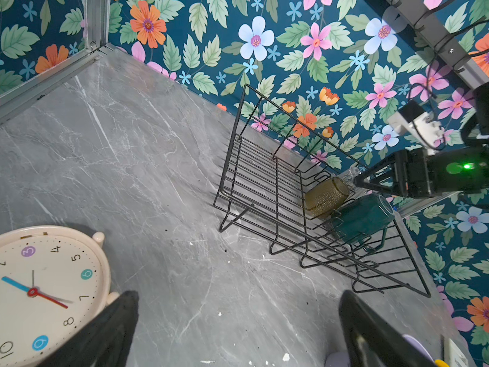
[request] Taking leftward in the camera view as positive, is the sideways position of the cream round clock @ (34,278) minus that of the gripper positive or negative?
[reply] positive
[request] Swiping the cream round clock @ (34,278) toward the gripper: left or right, from the camera's view?
[reply] right
